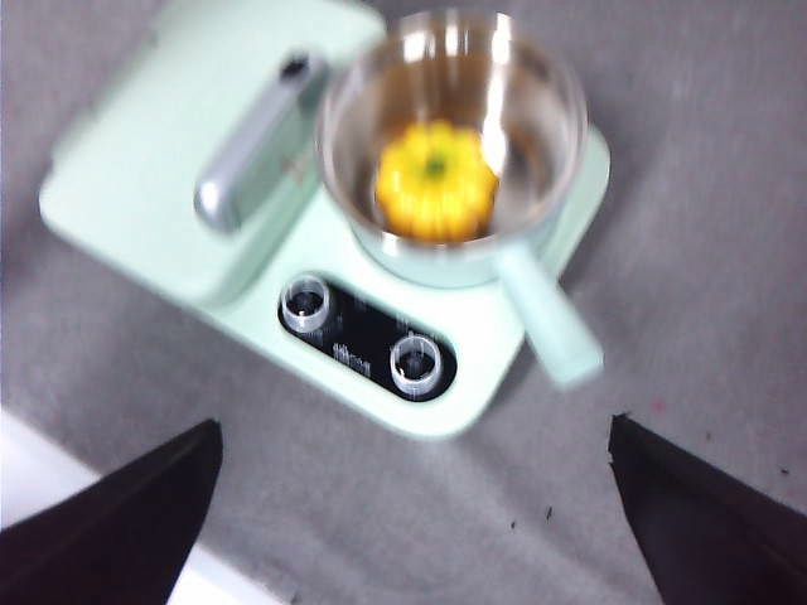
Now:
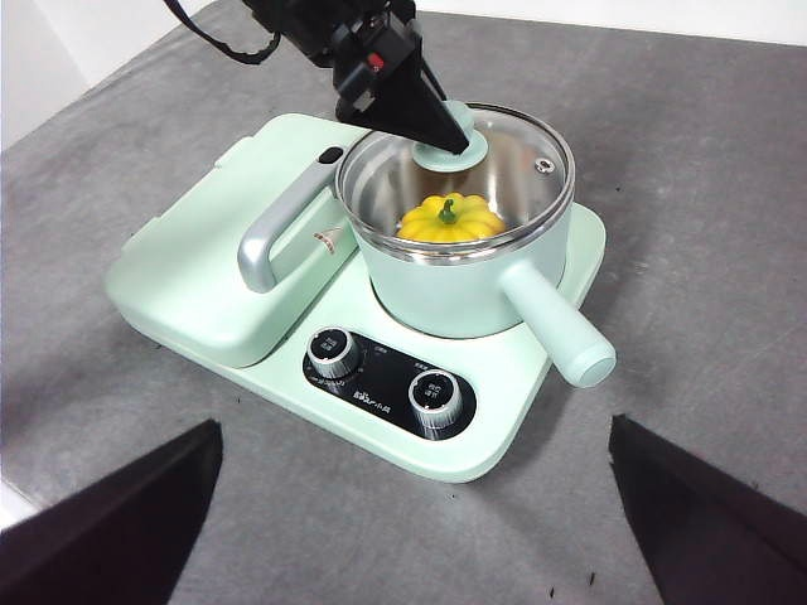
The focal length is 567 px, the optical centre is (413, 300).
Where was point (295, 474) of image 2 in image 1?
[276, 402]
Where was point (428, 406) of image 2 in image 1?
[409, 376]
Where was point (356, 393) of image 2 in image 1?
[335, 346]
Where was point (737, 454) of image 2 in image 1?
[696, 404]
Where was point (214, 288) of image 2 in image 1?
[172, 222]
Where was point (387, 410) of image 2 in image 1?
[367, 366]
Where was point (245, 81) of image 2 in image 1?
out of view
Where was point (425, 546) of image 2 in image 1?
[402, 477]
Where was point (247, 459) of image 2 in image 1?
[227, 384]
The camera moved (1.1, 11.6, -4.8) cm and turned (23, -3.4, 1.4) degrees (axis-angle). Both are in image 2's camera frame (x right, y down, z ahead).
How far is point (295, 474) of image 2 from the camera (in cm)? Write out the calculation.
Match in image 1: (276, 402)
Lens distortion: small
Corrected for the turn = (276, 402) rotated by (-23, 3.4, -1.4) degrees = (297, 671)
Disparity in y = 671 - 474 = 197 px
Pixels from centre = 671 - 300 = 371 px
Depth = (focal length * move down - pixels from centre * move ahead) / disparity = (567 * 11.6 - 371 * (-4.8)) / 197 = (6577.2 - (-1780.8)) / 197 = 8358 / 197 = 42.4 cm
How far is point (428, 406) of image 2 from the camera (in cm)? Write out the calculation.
Match in image 1: (409, 376)
Lens distortion: small
Corrected for the turn = (409, 376) rotated by (-23, 3.4, -1.4) degrees = (450, 636)
Disparity in y = 636 - 406 = 230 px
Pixels from centre = 636 - 300 = 336 px
Depth = (focal length * move down - pixels from centre * move ahead) / disparity = (567 * 11.6 - 336 * (-4.8)) / 230 = (6577.2 - (-1612.8)) / 230 = 8190 / 230 = 35.6 cm
